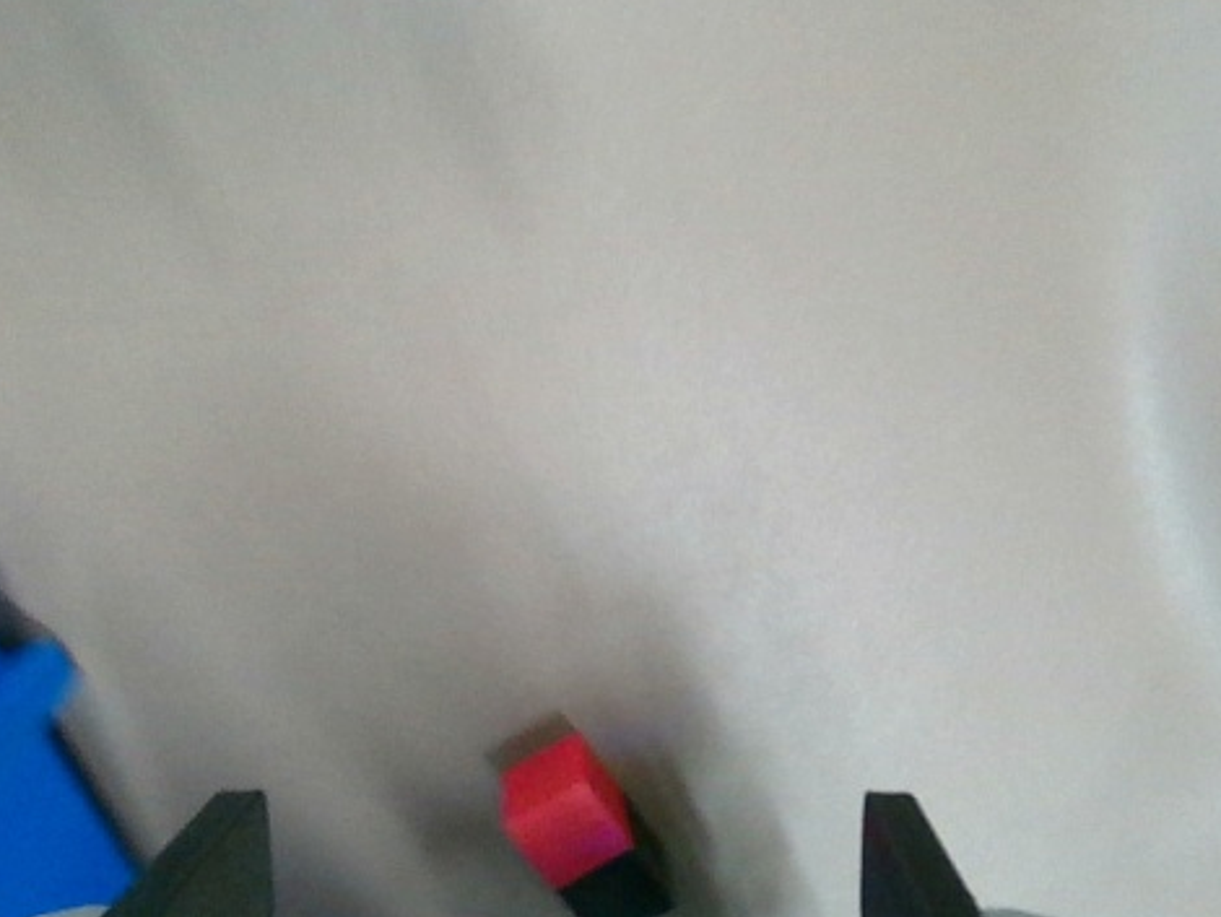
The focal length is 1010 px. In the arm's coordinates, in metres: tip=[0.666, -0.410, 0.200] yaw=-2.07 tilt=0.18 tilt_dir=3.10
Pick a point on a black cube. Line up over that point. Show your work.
Black cube: at (619, 894)
Where the gripper would land: (555, 518)
Offset right in the picture ≈ 0.017 m
Offset up in the picture ≈ -0.131 m
Picture right, in the arm's axes = (cos(yaw), sin(yaw)) = (cos(-2.07), sin(-2.07)) = (-0.479, -0.878)
Picture up, in the arm's axes = (-sin(yaw), cos(yaw)) = (0.878, -0.479)
Move = offset right · picture right + offset up · picture up = 0.017 · (-0.479, -0.878) + (-0.131) · (0.878, -0.479) = (-0.123, 0.048) m
Target = tip + move = (0.666, -0.410) + (-0.123, 0.048) = (0.543, -0.362) m
Distance to move = √((-0.123)² + 0.048²) = 0.132 m
Lined up before the move (within 0.02 m)? 0.132 ≥ 0.02, so no
